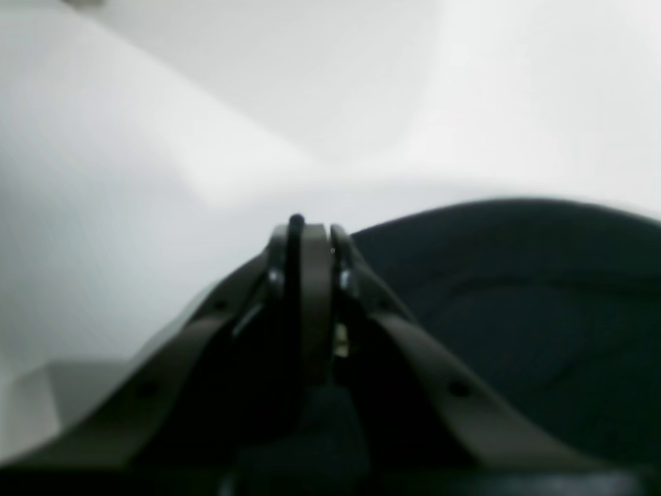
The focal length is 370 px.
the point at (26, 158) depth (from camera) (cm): 17.3
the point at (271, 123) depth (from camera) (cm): 19.2
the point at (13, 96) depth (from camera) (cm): 17.9
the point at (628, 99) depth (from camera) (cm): 21.6
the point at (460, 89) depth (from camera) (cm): 20.8
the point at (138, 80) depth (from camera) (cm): 18.9
